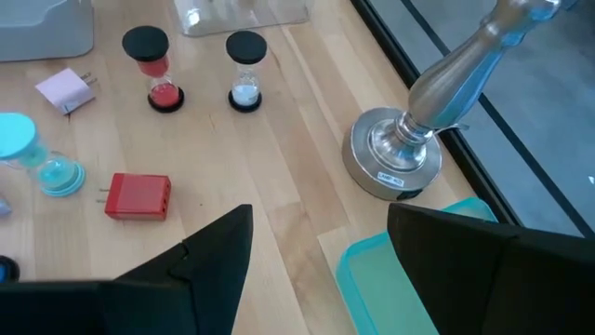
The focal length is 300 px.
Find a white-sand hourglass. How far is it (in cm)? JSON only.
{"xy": [244, 69], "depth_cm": 36.2}
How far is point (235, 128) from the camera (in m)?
0.407
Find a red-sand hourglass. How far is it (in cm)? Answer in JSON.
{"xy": [152, 69], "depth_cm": 33.6}
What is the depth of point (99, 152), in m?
0.362
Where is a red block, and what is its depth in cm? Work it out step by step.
Position in the image: (138, 194)
Edges: (136, 219), (139, 174)
Size in pixels = sqrt((139 - 136)**2 + (219 - 174)**2) = 45 px
Actual size ~ 4.8 cm
Depth = focal length * actual size / size in pixels = 300 * 4.8 / 45 = 32.0 cm
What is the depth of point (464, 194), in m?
0.420
